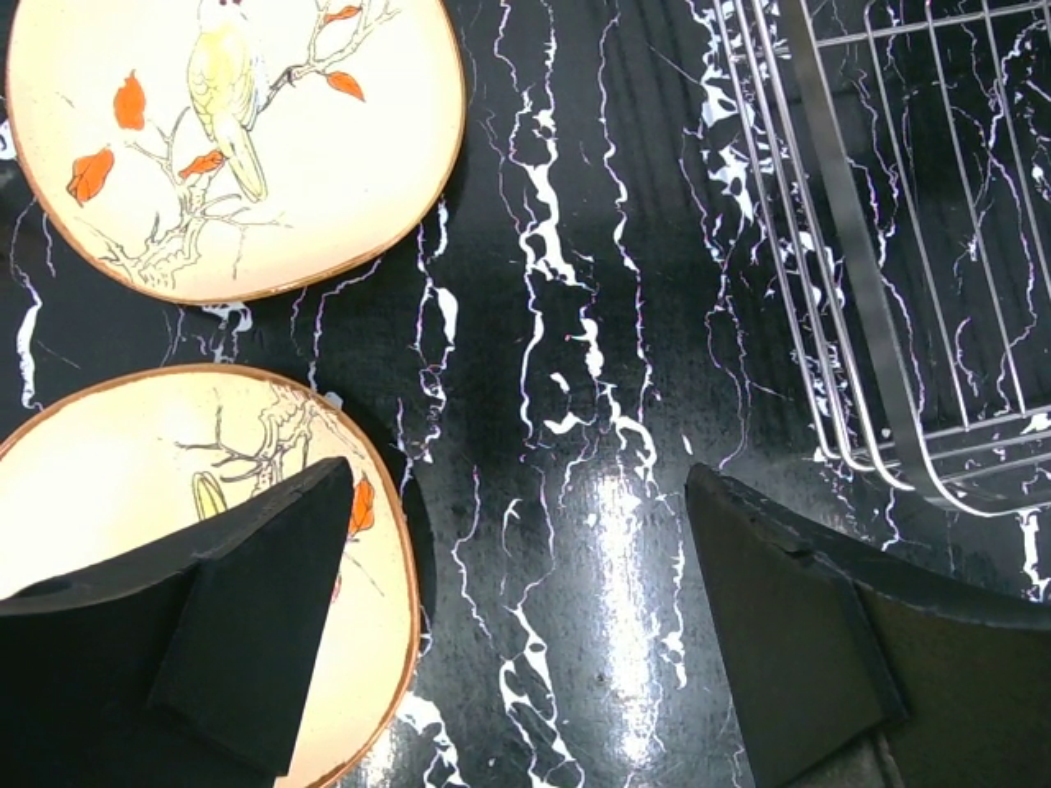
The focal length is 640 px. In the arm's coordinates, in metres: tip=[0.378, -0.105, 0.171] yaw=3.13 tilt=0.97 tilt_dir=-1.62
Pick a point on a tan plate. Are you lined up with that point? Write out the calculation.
Tan plate: pixel (140, 450)
Going straight down, the gripper lands at: (501, 472)
Error right in the picture: about -0.163 m
Error up in the picture: about 0.008 m
Picture right, in the arm's axes = (cos(yaw), sin(yaw)) = (cos(3.13), sin(3.13)) = (-1.000, 0.012)
Picture up, in the arm's axes = (-sin(yaw), cos(yaw)) = (-0.012, -1.000)
Move = error right * picture right + error up * picture up = -0.163 * (-1.000, 0.012) + 0.008 * (-0.012, -1.000) = (0.163, -0.010) m
New position = tip + move = (0.378, -0.105) + (0.163, -0.010) = (0.541, -0.115) m
Distance to move = sqrt(0.163^2 + (-0.010)^2) = 0.163 m
Lined up (within 0.02 m)? 0.163 >= 0.02, so no
